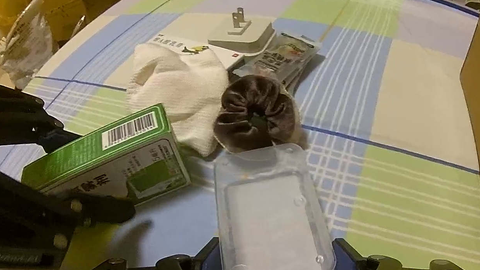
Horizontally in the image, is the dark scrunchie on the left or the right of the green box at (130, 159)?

Right

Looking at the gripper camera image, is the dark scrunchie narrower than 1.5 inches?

No

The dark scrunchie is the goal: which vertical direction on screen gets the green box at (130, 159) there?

Up

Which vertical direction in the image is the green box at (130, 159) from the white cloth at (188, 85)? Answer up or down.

Down

